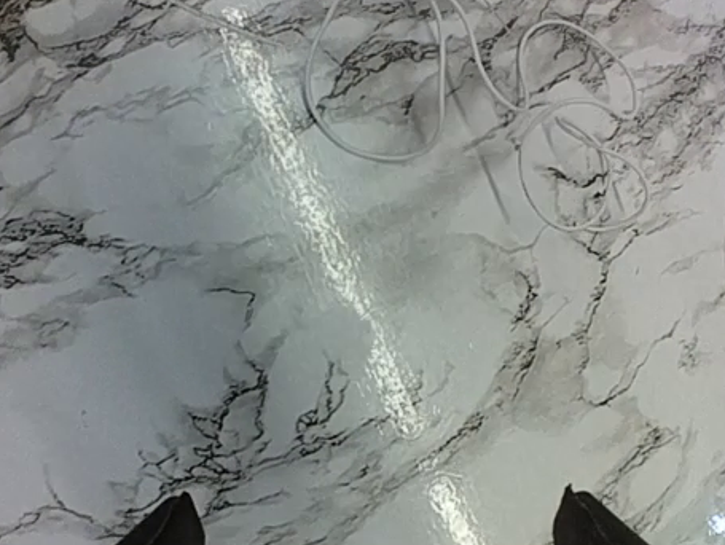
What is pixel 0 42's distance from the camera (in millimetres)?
150

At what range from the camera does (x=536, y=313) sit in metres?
0.196

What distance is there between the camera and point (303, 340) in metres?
0.180

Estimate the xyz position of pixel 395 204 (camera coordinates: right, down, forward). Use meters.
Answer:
(0.011, -0.023, 0.182)

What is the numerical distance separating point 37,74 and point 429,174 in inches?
5.65

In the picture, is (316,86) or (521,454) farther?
(521,454)

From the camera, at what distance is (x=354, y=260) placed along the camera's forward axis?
181mm

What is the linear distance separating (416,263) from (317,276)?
34 mm

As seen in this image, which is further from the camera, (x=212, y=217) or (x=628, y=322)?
(x=628, y=322)

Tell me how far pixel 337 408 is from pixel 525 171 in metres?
0.109

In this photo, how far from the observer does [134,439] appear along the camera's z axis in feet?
0.563

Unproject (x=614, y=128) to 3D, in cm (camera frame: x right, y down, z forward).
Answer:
(10.2, -5.8, 19.7)

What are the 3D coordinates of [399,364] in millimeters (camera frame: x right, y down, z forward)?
(13, 32, 187)

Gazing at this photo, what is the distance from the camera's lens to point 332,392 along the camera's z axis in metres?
0.183

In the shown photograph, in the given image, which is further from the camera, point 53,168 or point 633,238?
point 633,238

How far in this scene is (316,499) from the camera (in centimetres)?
18.6

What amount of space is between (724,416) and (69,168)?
0.307 metres

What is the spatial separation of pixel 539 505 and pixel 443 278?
4.26 inches

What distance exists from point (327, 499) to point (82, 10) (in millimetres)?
196

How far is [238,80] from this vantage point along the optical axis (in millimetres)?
169

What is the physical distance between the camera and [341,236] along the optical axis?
0.180 m
